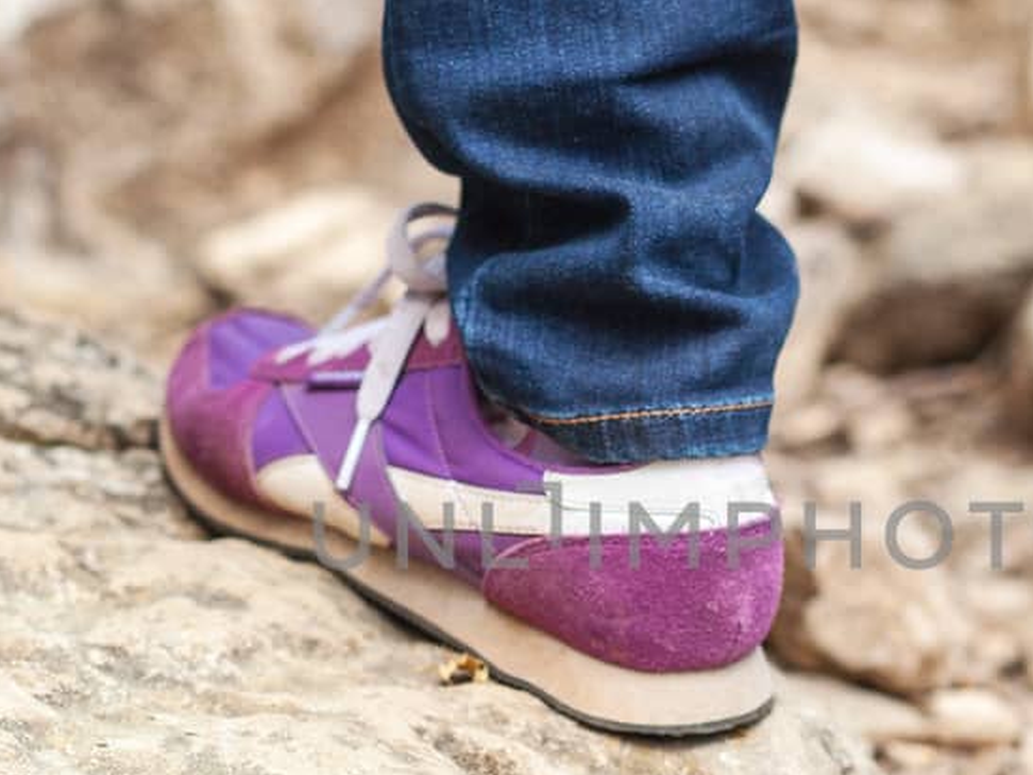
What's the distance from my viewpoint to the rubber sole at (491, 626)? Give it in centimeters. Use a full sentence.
The distance from the camera to the rubber sole at (491, 626) comes out to 102.5 cm.
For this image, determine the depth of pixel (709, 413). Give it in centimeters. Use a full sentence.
From where the picture was taken, pixel (709, 413) is about 95.9 cm away.
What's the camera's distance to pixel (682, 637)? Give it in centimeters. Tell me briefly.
Pixel (682, 637) has a depth from the camera of 99.0 cm.
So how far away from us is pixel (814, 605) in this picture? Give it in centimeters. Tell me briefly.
The depth of pixel (814, 605) is 133.6 cm.
